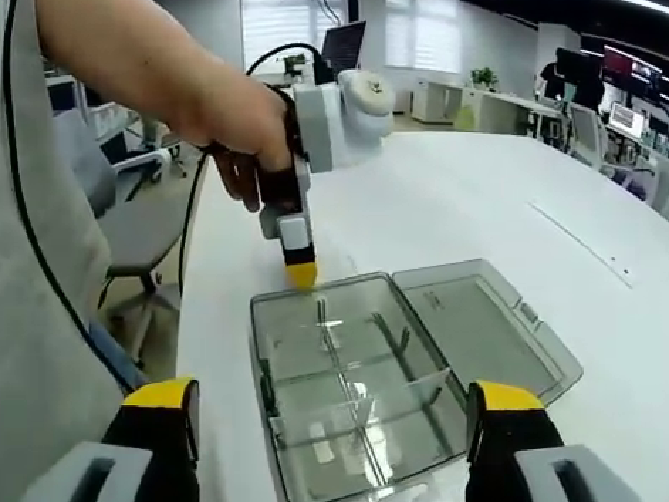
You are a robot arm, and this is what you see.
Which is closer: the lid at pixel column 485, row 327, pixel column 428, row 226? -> The lid at pixel column 485, row 327, I think.
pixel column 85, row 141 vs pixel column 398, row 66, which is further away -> pixel column 398, row 66
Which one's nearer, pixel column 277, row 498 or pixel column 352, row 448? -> Pixel column 277, row 498 is closer to the camera.
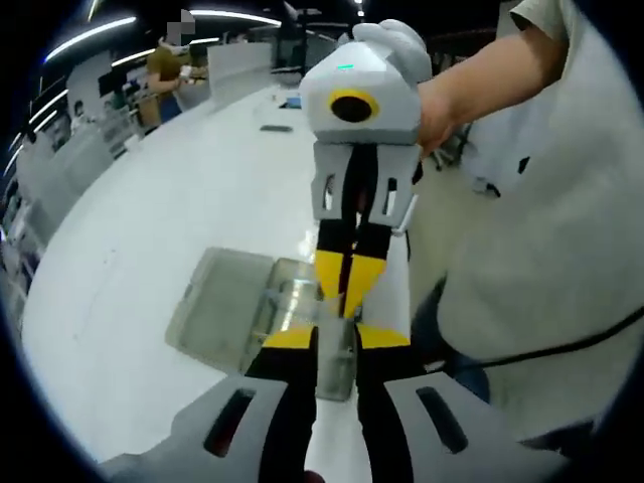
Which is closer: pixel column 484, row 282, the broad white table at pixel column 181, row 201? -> Pixel column 484, row 282, I think.
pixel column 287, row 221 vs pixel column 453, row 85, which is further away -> pixel column 287, row 221
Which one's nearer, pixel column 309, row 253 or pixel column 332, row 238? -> Pixel column 332, row 238 is closer to the camera.
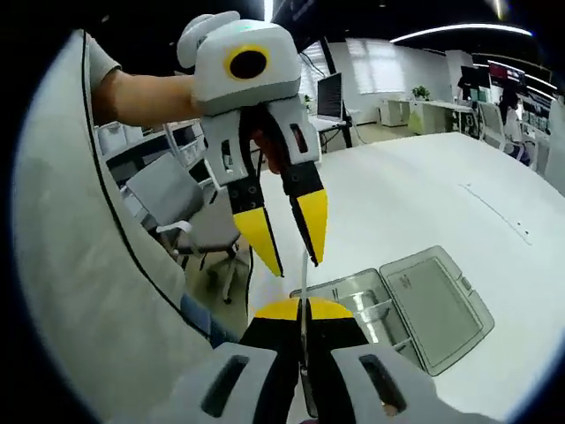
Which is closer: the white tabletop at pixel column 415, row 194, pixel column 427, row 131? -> The white tabletop at pixel column 415, row 194, I think.
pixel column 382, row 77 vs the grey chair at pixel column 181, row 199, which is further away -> pixel column 382, row 77
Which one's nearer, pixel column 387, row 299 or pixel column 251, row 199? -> Pixel column 251, row 199 is closer to the camera.
